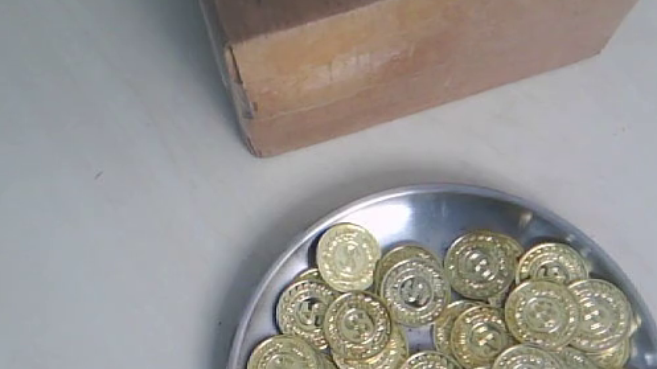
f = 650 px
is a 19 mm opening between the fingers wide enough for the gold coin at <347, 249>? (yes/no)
No

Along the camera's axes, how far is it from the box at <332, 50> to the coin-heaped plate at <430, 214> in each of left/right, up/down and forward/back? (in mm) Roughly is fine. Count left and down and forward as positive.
[-49, +62, +63]

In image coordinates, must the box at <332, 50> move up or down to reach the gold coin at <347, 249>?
down

